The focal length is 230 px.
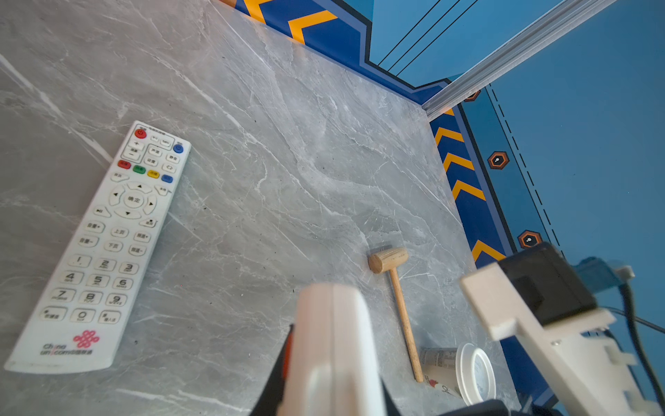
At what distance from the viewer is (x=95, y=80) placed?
0.718ft

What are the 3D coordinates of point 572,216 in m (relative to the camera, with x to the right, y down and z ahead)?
(0.532, 0.025, 0.499)

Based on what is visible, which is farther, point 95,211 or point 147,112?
point 147,112

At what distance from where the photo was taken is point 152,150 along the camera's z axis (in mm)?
213

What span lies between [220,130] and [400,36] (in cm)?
43.7

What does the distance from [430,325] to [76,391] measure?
43.6 centimetres

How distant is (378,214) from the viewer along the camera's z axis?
1.347ft

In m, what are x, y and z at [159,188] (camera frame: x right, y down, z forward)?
(-0.145, -0.013, 0.206)

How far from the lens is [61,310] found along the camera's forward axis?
0.150 meters

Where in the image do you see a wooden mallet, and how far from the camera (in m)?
(399, 302), 0.356 m

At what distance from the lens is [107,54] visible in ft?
0.760

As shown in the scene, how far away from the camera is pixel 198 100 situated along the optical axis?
0.274 m

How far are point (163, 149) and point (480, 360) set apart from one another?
1.485 feet

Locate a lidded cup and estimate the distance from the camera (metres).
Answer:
(464, 371), 0.304 metres

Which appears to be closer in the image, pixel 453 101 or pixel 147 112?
pixel 147 112

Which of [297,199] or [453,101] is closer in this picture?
[297,199]

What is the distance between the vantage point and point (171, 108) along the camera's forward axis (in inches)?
9.95

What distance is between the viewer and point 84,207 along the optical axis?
18.8 centimetres

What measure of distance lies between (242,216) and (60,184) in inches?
5.65
